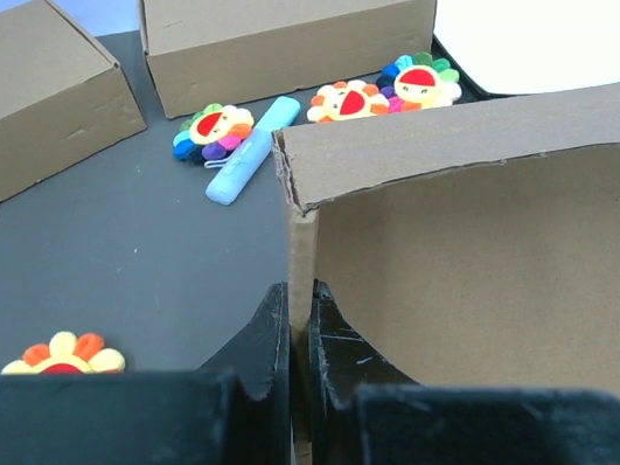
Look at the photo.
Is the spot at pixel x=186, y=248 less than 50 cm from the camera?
Yes
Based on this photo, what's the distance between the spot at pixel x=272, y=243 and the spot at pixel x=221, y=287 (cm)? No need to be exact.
5 cm
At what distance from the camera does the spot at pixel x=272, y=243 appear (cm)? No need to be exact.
32 cm
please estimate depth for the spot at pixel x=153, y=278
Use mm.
308 mm
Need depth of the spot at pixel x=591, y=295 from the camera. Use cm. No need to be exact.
19 cm
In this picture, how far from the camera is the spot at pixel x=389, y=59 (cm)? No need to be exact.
43 cm
